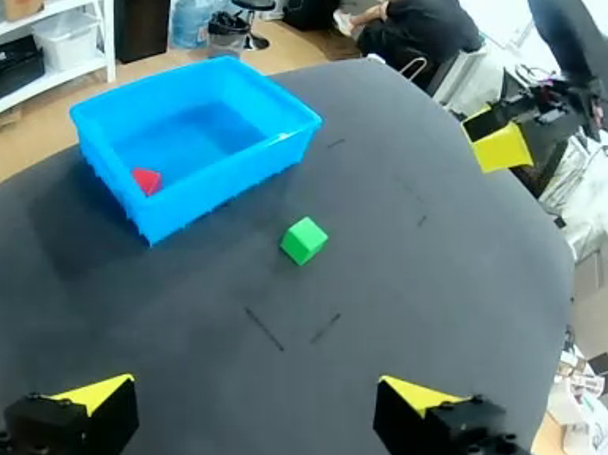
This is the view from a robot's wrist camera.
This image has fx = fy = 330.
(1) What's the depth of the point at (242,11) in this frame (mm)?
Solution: 1931 millimetres
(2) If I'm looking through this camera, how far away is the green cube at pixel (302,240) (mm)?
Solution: 309 millimetres
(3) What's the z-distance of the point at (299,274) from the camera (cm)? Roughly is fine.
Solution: 32 centimetres
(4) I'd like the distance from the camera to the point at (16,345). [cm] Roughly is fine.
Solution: 19 centimetres
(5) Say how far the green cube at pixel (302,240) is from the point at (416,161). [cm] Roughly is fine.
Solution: 30 centimetres
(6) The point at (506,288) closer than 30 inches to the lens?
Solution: yes
